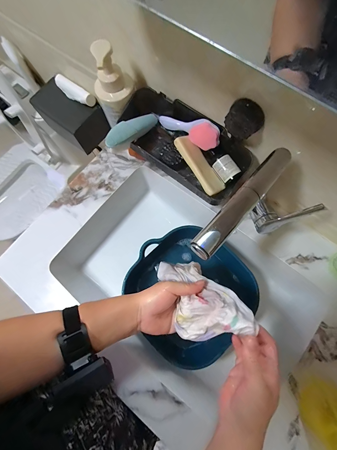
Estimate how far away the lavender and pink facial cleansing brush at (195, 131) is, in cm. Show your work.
Edge pixels: (158, 116), (214, 148)
True size across the view ≈ 12.9 cm
Size in pixels = √((214 - 158)² + (148 - 116)²) = 64 px
Focal length ≈ 220 px
Depth = focal length · true size / size in pixels = 220 · 12.9 / 64 = 44.3 cm
